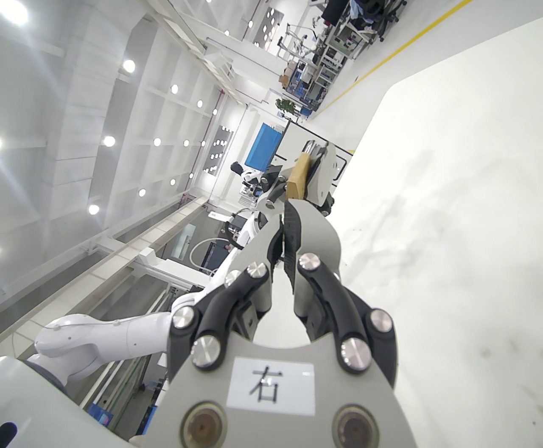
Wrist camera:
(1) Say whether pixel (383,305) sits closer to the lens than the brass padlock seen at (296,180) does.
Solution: No
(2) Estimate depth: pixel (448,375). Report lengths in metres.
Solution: Roughly 0.160 metres
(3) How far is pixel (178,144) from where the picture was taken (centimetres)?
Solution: Roughly 551.1 centimetres
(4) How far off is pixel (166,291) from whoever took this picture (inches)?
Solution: Roughly 198.0 inches
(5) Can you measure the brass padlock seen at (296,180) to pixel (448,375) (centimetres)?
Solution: Roughly 21.3 centimetres
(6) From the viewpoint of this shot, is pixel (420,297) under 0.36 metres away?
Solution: Yes
